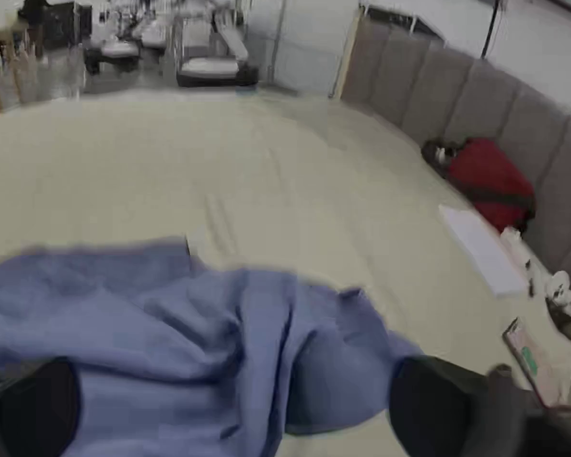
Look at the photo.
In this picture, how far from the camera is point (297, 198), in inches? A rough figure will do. 17 inches
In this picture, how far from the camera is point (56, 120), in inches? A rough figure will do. 19 inches
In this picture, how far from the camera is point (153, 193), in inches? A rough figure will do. 14 inches
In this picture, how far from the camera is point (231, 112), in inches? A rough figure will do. 30 inches
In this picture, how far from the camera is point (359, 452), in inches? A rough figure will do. 7 inches
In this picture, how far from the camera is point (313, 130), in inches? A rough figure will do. 30 inches
